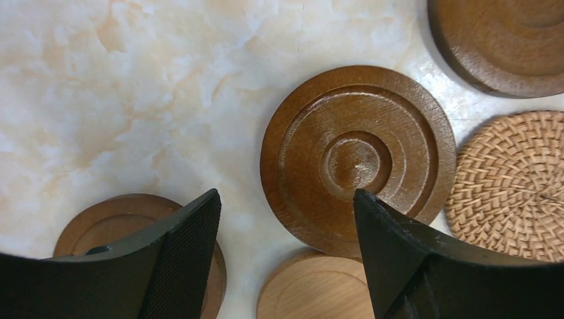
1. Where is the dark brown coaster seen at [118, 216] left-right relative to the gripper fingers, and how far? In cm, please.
Left by 10.2 cm
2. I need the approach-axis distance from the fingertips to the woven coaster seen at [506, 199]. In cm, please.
Roughly 0.8 cm
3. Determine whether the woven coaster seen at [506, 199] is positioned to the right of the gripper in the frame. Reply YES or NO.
YES
